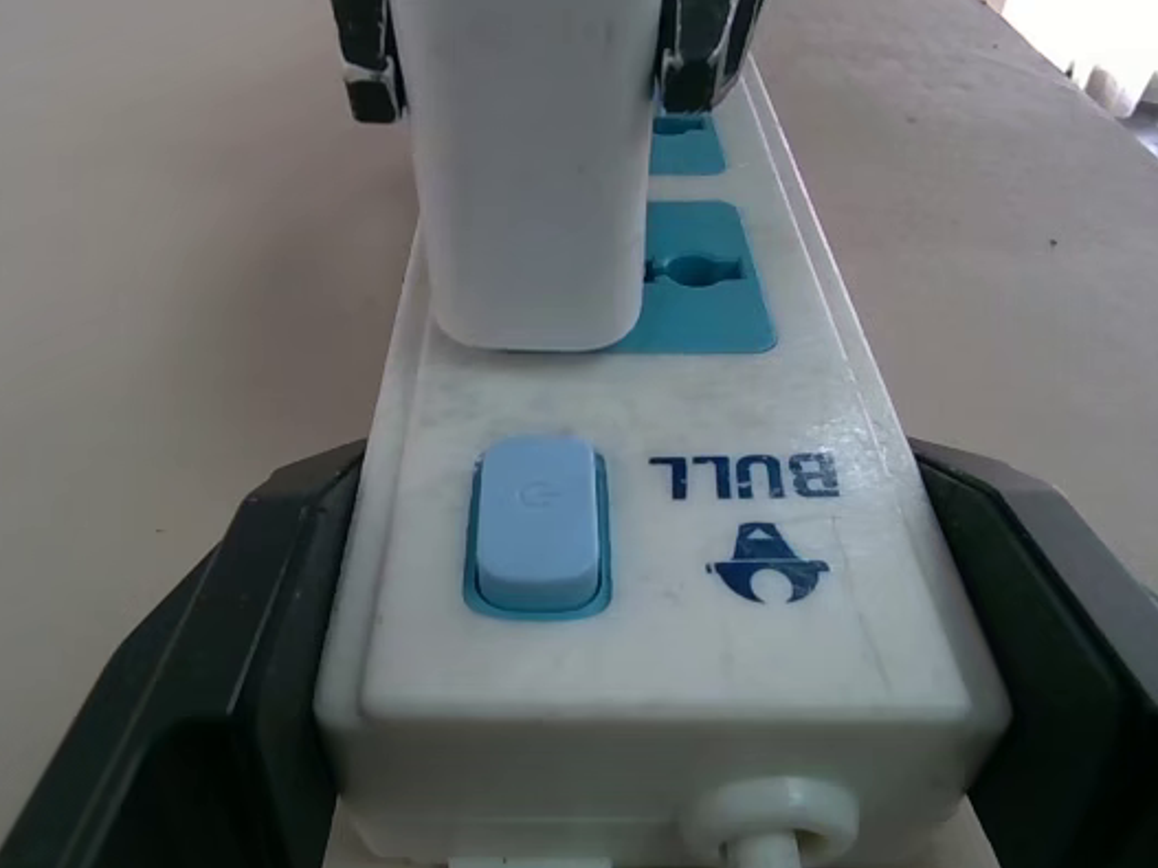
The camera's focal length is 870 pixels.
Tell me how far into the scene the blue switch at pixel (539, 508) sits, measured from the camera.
82 millimetres
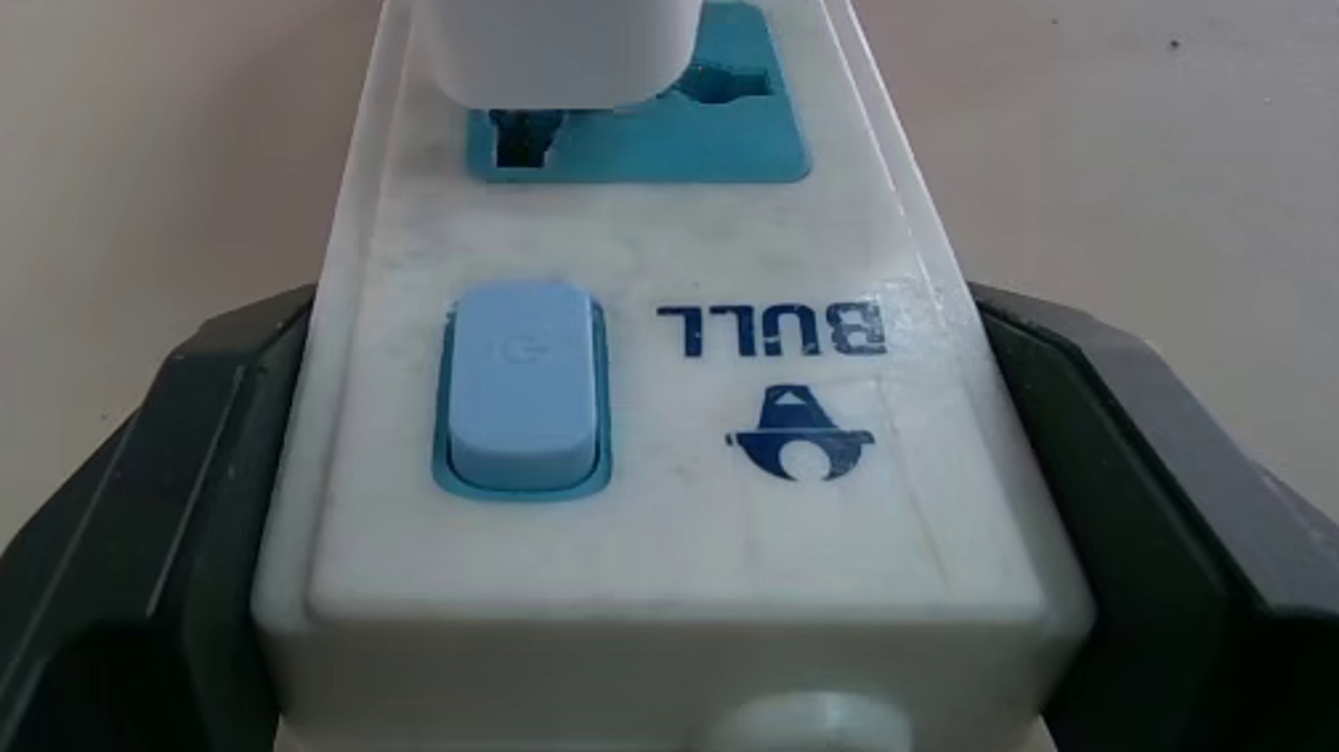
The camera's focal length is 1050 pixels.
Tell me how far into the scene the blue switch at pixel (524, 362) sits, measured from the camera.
82 millimetres
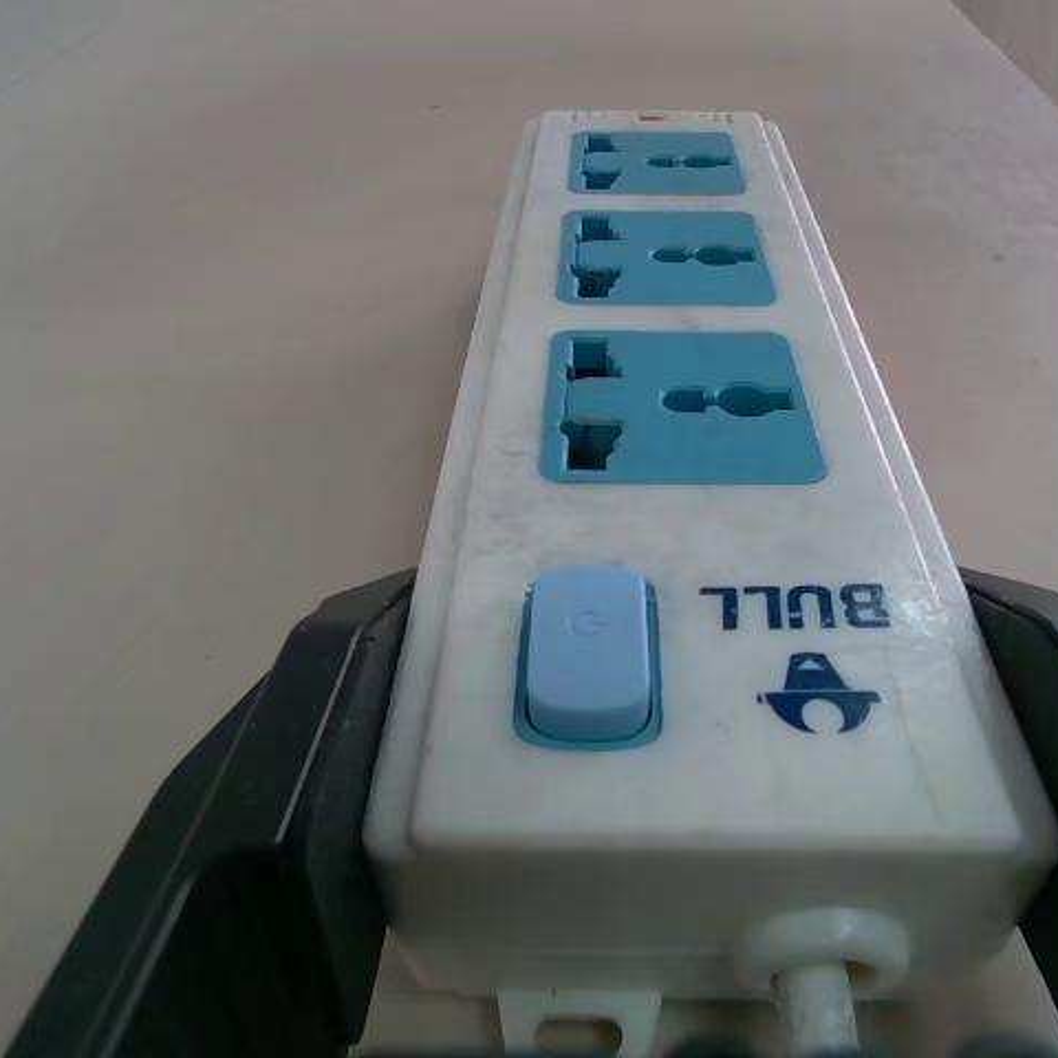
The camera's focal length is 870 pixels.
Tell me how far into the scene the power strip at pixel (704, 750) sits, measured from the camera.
74 millimetres
